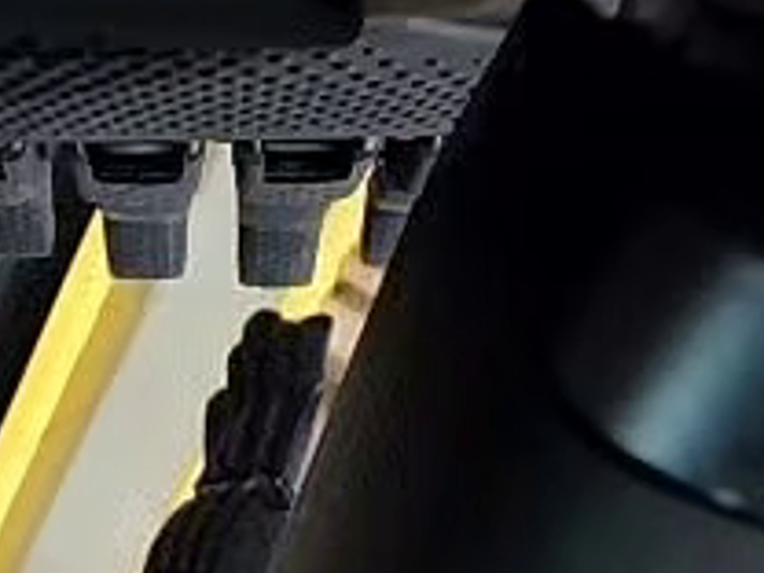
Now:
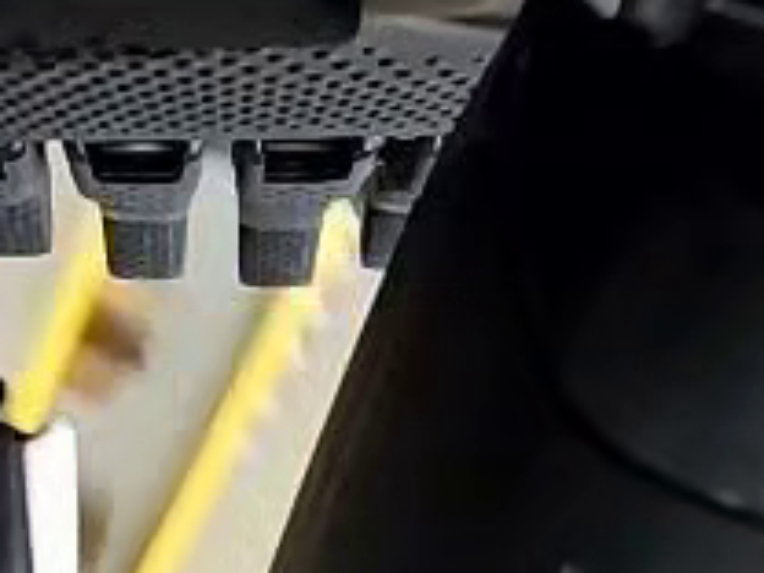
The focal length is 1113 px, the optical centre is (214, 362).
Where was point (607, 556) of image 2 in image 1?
on the gripper
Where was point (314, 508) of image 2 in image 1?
on the gripper
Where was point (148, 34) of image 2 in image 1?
on the gripper
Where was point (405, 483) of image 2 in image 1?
on the gripper
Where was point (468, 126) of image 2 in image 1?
on the gripper
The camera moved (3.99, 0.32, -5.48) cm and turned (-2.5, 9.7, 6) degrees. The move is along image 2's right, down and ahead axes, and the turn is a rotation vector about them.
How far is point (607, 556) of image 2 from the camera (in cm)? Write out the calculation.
In image 1: it moves with the camera, so can't triangulate
Estimated depth ~ 5.8 cm
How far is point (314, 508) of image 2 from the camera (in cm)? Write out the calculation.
In image 1: it moves with the camera, so can't triangulate
Estimated depth ~ 7.3 cm
